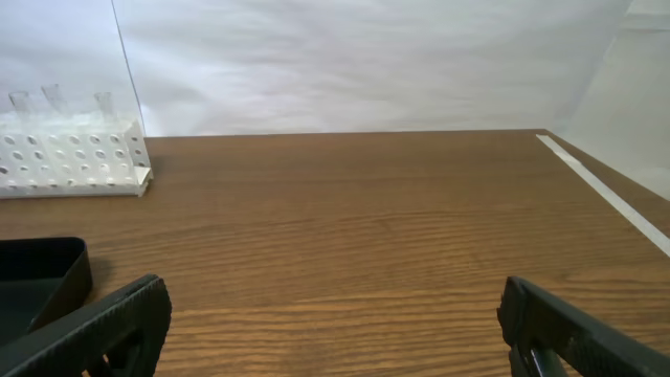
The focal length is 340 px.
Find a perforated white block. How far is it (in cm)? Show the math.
Position in the image: (77, 156)
Edge pixels: (74, 116), (76, 194)
Size in the image = sqrt((76 - 74)^2 + (194 - 116)^2) = 78 px
Physical size ≈ 9.4 cm
Distance from the camera = focal length * physical size / size in the image = 340 * 9.4 / 78 = 41.0 cm
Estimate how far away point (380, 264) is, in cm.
35.1
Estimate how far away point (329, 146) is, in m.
0.583
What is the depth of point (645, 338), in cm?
28.7
